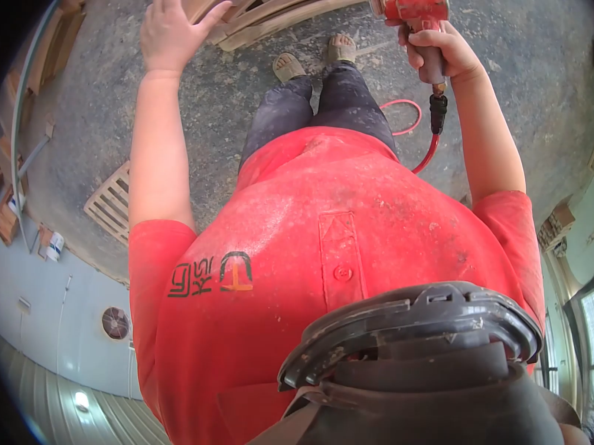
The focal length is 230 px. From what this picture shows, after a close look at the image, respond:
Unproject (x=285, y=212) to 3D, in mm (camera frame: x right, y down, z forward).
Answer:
(-9, -8, 176)

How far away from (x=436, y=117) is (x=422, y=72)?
0.09 meters

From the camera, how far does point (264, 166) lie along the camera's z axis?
1.144 ft

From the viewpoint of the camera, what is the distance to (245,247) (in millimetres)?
163

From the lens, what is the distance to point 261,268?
0.16m

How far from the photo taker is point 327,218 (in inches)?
7.07

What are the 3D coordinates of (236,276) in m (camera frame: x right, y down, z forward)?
(-0.043, 0.038, 0.154)

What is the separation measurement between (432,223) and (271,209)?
0.13 metres

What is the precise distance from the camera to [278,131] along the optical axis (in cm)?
46.6

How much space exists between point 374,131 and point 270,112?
27.8 cm

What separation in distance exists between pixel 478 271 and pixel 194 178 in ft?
5.09

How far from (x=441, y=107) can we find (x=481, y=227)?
0.21 metres

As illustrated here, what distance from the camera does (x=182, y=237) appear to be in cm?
22.8

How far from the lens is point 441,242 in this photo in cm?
15.1

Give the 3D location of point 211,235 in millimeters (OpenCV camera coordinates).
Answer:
(-69, 10, 177)

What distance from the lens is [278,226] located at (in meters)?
0.17

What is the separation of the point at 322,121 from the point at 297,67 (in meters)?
0.58

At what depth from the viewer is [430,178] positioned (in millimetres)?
1420
